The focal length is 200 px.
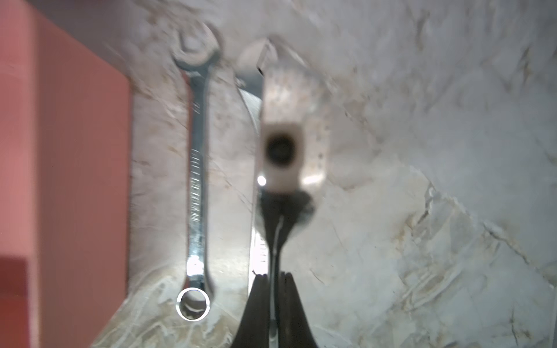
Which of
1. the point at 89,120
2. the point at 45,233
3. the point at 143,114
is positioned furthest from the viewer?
the point at 143,114

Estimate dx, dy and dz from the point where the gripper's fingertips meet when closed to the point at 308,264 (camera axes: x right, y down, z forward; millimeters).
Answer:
(34, 38, 106)

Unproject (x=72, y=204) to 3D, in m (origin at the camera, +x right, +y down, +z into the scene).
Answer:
(-0.135, 0.020, 0.130)

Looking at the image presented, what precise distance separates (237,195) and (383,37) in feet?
0.646

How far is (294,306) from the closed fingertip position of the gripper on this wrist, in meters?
0.025

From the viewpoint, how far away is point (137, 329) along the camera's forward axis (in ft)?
0.672

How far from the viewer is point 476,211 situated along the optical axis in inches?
7.82

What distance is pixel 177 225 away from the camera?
0.642 ft

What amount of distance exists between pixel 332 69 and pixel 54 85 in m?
0.201

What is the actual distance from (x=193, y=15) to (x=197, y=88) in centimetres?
6.0

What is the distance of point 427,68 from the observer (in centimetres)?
18.5

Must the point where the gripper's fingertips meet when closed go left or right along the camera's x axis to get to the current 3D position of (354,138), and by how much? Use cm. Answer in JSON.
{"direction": "right", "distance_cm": 7.7}

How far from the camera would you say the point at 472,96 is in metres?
0.189

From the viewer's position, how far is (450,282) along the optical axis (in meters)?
0.205

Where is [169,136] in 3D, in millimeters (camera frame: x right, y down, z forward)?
(-101, -33, 188)

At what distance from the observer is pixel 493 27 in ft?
0.601

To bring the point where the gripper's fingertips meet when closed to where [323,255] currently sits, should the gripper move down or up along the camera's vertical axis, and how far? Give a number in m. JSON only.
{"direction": "down", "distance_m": 0.029}

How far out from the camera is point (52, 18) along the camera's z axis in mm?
177

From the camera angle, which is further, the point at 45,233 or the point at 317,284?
the point at 317,284

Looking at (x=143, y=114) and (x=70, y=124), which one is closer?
(x=70, y=124)

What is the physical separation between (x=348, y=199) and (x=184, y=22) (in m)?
0.221

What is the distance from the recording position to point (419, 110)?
18.9 centimetres

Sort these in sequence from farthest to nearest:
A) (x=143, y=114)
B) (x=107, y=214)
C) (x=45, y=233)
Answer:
(x=143, y=114)
(x=107, y=214)
(x=45, y=233)

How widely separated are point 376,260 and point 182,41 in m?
0.276

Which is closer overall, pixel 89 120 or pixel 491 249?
pixel 89 120

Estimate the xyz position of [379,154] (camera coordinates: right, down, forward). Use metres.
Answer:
(0.103, -0.017, 0.192)

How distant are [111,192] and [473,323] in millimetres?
381
